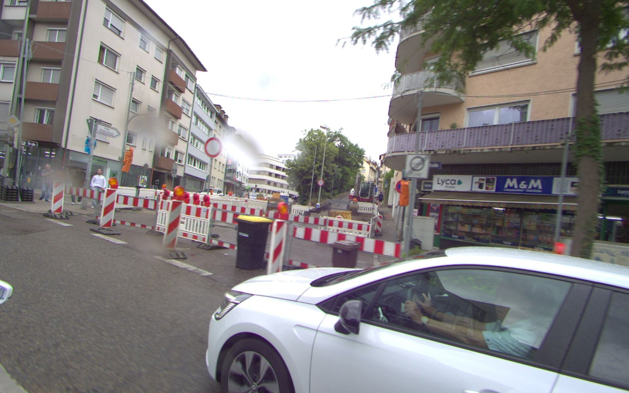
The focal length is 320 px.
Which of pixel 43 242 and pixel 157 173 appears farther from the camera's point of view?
pixel 157 173

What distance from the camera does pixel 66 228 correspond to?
8848mm

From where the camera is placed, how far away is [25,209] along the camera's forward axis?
11.8 meters

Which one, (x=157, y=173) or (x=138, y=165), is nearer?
(x=138, y=165)

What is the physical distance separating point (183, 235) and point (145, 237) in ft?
3.97

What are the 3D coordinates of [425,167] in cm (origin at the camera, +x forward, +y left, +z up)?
(802, -271, 90)

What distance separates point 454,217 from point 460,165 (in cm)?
245

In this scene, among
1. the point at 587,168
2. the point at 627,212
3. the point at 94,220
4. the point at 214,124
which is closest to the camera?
the point at 587,168

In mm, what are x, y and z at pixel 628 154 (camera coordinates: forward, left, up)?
(10015, -9691, 1506)

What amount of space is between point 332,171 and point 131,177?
75.6 feet

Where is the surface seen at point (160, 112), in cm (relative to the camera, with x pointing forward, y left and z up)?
(3328, 1600, 924)

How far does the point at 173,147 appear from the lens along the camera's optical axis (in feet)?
120

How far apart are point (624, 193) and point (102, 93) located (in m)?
33.0

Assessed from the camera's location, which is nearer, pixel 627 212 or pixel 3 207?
pixel 3 207

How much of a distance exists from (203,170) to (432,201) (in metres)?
42.5

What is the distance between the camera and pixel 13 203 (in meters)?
13.3

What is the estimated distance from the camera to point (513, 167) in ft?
42.5

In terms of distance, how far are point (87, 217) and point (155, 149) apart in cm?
2387

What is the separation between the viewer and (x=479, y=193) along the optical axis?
542 inches

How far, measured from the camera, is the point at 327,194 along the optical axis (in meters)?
45.4

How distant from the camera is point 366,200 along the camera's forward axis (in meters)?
32.7

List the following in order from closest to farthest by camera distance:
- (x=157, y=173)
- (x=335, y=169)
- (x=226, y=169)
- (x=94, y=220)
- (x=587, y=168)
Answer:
(x=587, y=168), (x=94, y=220), (x=157, y=173), (x=335, y=169), (x=226, y=169)

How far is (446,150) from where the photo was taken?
14674 mm
